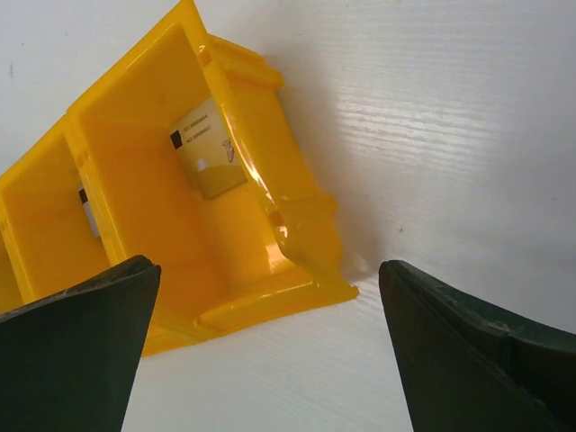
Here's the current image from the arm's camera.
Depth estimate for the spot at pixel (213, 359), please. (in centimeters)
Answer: Maybe 32.1 cm.
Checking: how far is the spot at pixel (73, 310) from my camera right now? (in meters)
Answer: It's about 0.086 m away.
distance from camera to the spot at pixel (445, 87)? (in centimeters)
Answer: I'd estimate 21.3 cm.
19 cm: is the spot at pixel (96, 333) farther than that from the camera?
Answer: no
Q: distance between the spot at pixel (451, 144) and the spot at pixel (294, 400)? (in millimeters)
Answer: Around 209 mm.
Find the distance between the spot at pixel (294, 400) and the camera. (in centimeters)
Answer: Close to 28.9 cm.
